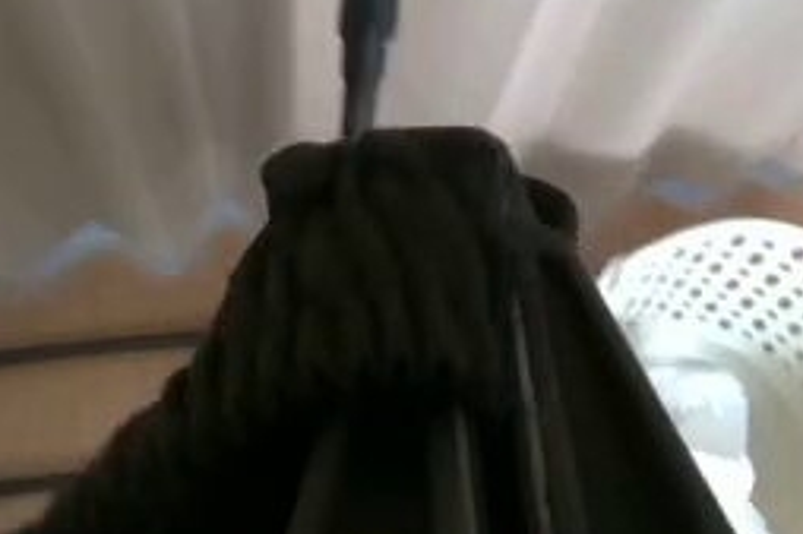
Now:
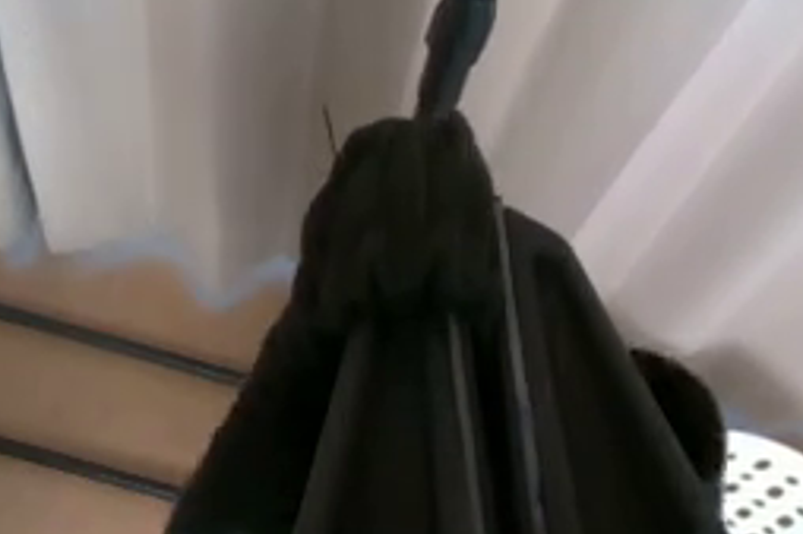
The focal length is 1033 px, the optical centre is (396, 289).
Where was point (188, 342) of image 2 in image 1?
[163, 317]
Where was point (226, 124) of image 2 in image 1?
[128, 117]
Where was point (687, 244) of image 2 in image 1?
[604, 65]
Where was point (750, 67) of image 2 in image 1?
out of view
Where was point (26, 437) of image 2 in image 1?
[54, 465]
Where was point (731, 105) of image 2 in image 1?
out of view
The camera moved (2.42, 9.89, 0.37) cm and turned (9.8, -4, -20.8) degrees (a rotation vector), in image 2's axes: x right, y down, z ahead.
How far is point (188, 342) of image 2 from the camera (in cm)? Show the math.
Same point in image 1: (163, 317)
Lens distortion: small
Without the rotation = (163, 317) rotated by (-9.8, 4, 20.8) degrees = (207, 418)
Parallax in y = 418 - 342 = 76 px
Pixels from centre = 418 - 289 = 129 px
Depth = (focal length * move down - pixels from centre * move ahead) / parallax = (1033 * 9.89 - 129 * 0.37) / 76 = (10216.37 - 47.73) / 76 = 10168.64 / 76 = 133.8 cm
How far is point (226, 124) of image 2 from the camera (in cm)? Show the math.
Same point in image 1: (128, 117)
Lens distortion: small
Without the rotation = (128, 117) rotated by (-9.8, 4, 20.8) degrees = (251, 225)
Parallax in y = 225 - 124 = 101 px
Pixels from centre = 225 - 289 = -64 px
Depth = (focal length * move down - pixels from centre * move ahead) / parallax = (1033 * 9.89 - (-64) * 0.37) / 101 = (10216.37 - (-23.68)) / 101 = 10240.05 / 101 = 101.4 cm
